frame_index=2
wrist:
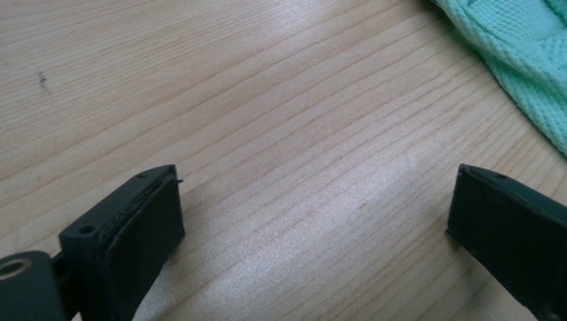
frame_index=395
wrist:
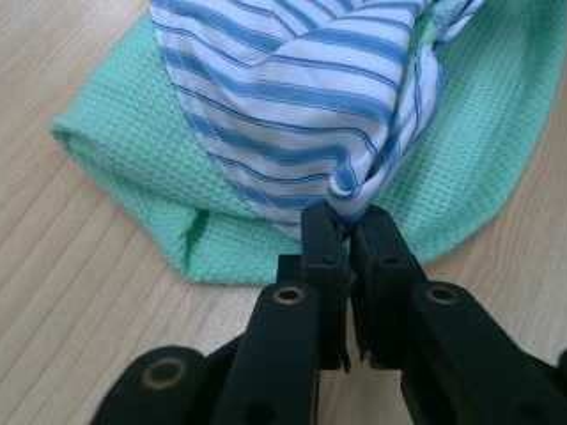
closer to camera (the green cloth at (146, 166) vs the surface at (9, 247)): The green cloth at (146, 166)
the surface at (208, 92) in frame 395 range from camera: 94 mm
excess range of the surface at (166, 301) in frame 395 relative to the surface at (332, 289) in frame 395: 48 mm
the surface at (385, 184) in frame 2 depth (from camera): 105 mm
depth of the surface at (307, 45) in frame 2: 136 mm
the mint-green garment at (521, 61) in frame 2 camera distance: 121 mm
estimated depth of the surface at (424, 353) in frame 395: 62 mm
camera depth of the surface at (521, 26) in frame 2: 133 mm
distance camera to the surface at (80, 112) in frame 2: 122 mm
